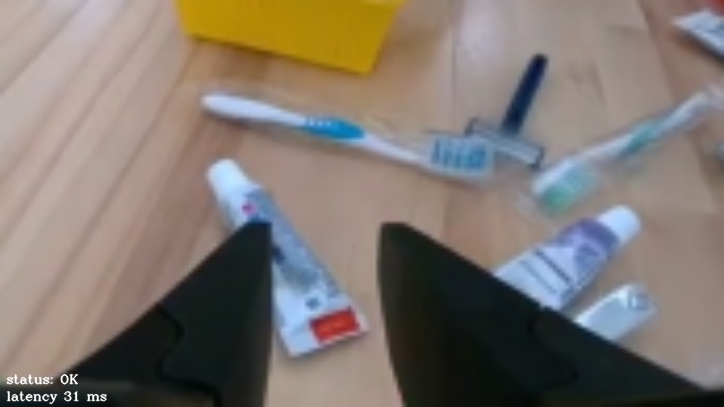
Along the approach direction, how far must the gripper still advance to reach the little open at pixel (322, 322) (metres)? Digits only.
0.131
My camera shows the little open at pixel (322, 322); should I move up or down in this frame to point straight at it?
down
